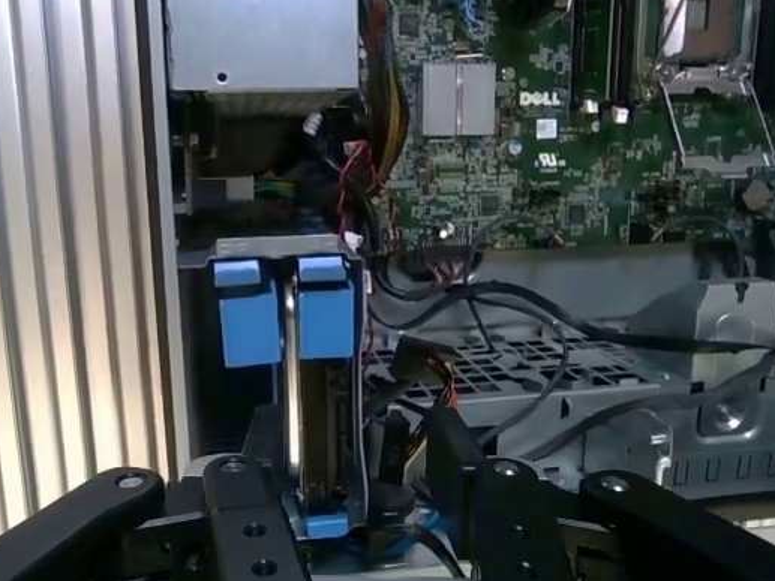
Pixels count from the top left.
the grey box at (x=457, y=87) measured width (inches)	1.7
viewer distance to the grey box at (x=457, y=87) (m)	0.344
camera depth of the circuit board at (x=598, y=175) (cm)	37.2
